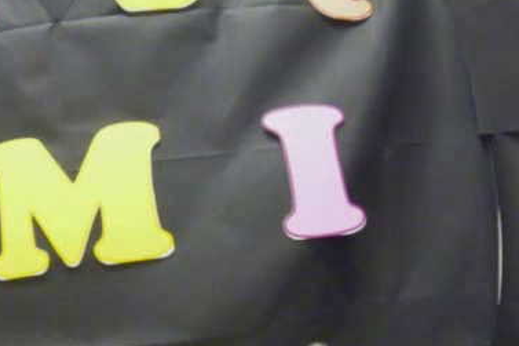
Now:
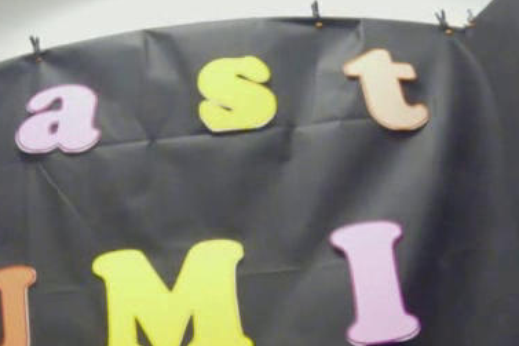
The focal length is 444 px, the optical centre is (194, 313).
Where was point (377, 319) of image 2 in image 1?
[318, 209]
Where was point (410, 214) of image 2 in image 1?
[353, 102]
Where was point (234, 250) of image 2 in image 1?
[149, 133]
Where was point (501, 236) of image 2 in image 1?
[454, 134]
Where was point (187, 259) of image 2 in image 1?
[93, 145]
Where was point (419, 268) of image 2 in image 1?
[363, 157]
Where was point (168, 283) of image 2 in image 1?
[70, 173]
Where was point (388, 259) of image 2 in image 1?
[329, 145]
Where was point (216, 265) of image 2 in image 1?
[128, 150]
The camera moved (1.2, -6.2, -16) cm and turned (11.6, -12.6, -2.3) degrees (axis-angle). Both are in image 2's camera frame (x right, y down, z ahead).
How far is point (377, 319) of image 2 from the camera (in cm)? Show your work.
Match in image 1: (318, 209)
Lens distortion: too large to triangulate
Depth: about 96.6 cm
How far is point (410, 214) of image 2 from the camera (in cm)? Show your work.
Match in image 1: (353, 102)
Lens distortion: too large to triangulate
Depth: about 96.6 cm
